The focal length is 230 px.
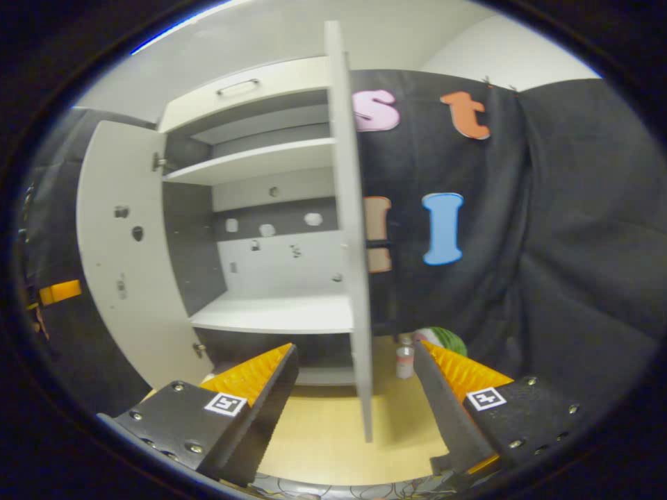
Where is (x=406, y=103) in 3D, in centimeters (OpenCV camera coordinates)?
(25.7, -62.9, 62.8)

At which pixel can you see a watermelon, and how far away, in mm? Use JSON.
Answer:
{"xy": [442, 340], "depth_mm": 590}

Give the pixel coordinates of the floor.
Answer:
(324,437)

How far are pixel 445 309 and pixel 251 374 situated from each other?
35.07 inches

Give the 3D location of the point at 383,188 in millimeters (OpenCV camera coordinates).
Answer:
(166, -239, 716)

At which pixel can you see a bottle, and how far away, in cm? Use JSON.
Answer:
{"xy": [404, 357], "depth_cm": 58.2}

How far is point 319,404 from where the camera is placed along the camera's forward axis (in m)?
0.570

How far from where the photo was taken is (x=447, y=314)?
810 mm

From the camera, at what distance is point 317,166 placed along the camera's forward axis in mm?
576

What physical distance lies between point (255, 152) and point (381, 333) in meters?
0.861

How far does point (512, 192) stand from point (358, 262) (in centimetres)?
82.8

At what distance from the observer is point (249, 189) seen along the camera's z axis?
0.645m

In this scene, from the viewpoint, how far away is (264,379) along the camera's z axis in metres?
0.094

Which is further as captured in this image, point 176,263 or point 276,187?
point 276,187

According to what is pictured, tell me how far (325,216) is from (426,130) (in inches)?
20.52

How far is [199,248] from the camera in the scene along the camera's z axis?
0.583 m

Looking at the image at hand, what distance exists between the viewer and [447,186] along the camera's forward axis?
0.688m

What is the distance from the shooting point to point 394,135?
0.666 m

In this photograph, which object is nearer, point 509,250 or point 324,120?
point 324,120

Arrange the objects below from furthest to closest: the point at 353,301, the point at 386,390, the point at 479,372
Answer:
the point at 386,390
the point at 353,301
the point at 479,372

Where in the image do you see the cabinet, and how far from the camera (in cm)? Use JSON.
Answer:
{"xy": [255, 208], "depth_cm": 66.2}
